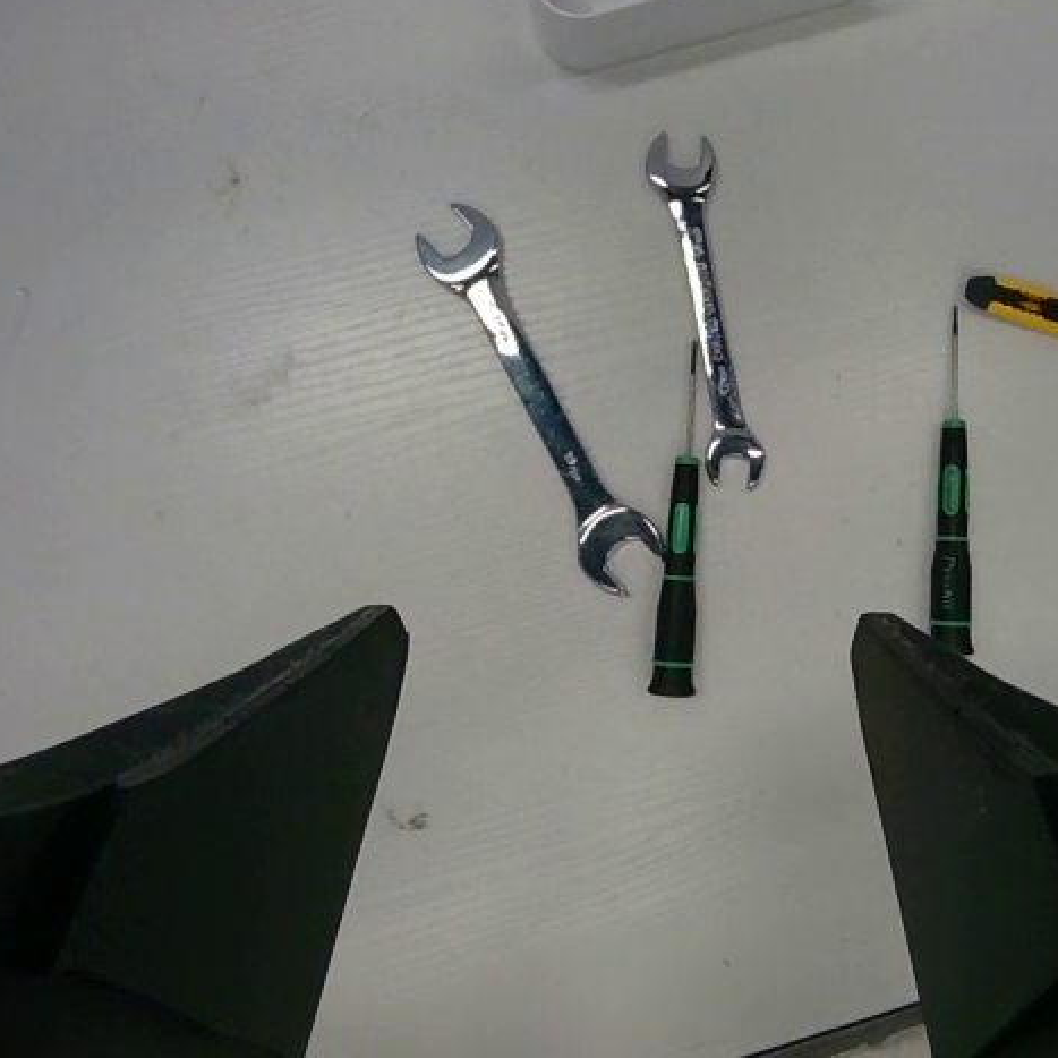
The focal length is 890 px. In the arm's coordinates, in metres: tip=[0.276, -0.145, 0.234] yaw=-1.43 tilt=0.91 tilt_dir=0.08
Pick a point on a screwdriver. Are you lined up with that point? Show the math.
Screwdriver: pixel (673, 572)
Where the gripper would land if lowered vertically: (604, 584)
Offset right in the picture ≈ 0.028 m
Offset up in the picture ≈ 0.005 m
Picture right, in the arm's axes = (cos(yaw), sin(yaw)) = (cos(-1.43), sin(-1.43)) = (0.140, -0.990)
Picture up, in the arm's axes = (-sin(yaw), cos(yaw)) = (0.990, 0.140)
Move = offset right × picture right + offset up × picture up = 0.028 × (0.140, -0.990) + 0.005 × (0.990, 0.140) = (0.009, -0.027) m
Target = tip + move = (0.276, -0.145) + (0.009, -0.027) = (0.285, -0.172) m
Distance to move = √(0.009² + (-0.027)²) = 0.028 m
Lined up (within 0.02 m)? 0.028 ≥ 0.02, so no
